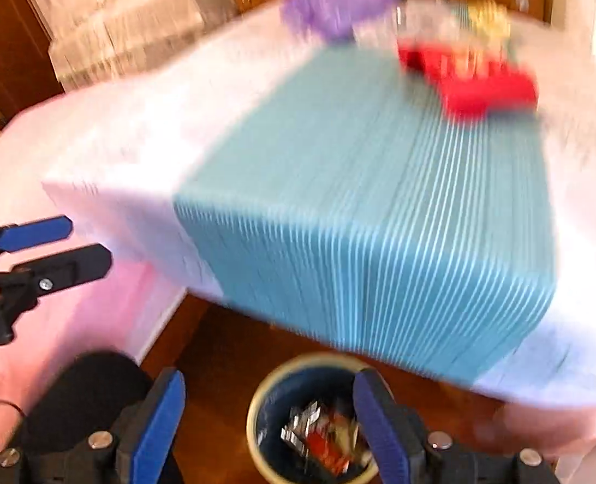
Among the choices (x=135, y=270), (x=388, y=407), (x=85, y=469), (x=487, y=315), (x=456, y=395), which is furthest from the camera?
(x=456, y=395)

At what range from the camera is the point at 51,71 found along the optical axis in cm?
228.6

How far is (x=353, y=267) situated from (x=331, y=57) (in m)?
0.256

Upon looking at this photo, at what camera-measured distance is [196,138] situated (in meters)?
0.253

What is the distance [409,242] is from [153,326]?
54.5 cm

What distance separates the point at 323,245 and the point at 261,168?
0.069 m

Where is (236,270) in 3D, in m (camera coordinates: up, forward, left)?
(-0.021, 0.241, 0.045)

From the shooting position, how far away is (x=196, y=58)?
16.44 inches

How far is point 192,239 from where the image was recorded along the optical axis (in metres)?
0.233

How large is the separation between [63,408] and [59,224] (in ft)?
0.808

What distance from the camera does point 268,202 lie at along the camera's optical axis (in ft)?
0.616

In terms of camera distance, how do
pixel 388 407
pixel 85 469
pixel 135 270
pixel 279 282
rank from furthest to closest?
pixel 135 270
pixel 279 282
pixel 388 407
pixel 85 469

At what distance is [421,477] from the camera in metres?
0.061

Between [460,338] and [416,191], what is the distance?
0.087 meters

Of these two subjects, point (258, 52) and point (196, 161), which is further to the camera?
point (258, 52)

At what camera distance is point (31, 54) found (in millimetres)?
2050

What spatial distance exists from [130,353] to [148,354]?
5.4 cm

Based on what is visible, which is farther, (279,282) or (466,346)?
(279,282)

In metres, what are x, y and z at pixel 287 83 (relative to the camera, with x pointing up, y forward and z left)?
(0.150, 0.289, 0.007)

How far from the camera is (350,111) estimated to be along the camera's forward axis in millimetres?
237

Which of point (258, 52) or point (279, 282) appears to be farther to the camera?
point (258, 52)

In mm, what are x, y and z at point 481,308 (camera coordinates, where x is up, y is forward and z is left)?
(-30, 148, -93)

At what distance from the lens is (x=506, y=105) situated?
0.198m
